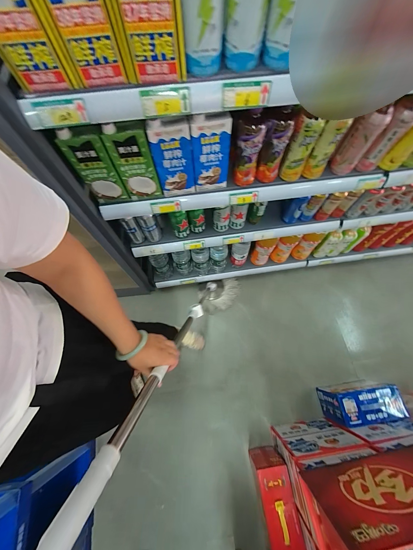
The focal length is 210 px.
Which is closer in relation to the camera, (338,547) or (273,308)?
(338,547)

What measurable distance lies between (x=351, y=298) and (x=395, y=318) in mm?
231

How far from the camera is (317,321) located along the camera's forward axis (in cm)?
127.1

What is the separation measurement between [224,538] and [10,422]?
1242mm

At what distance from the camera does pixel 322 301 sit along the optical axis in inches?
52.52

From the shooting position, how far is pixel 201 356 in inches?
47.81

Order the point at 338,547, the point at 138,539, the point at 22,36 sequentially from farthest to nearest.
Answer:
the point at 138,539
the point at 338,547
the point at 22,36

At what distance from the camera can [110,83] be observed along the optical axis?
374 mm

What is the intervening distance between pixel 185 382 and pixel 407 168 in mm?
1277

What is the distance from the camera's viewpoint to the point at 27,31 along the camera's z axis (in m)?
0.305

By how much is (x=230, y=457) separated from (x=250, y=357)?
1.578ft

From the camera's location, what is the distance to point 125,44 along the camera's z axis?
1.090ft

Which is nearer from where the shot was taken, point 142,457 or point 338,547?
point 338,547

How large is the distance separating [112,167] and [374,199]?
88.3 cm

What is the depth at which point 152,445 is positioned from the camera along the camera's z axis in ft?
3.535

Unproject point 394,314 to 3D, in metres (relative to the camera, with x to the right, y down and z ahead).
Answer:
(1.097, 0.229, 1.218)

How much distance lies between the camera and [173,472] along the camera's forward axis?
1.023m

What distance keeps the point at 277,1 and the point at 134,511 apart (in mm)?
1768

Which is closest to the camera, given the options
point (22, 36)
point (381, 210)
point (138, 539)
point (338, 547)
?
point (22, 36)

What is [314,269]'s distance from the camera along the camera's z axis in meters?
1.394

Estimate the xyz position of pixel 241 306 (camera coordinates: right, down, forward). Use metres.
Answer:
(0.213, 0.196, 1.277)

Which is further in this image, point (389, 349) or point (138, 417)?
point (389, 349)

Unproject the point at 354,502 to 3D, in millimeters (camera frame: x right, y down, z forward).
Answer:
(265, 409, 374)
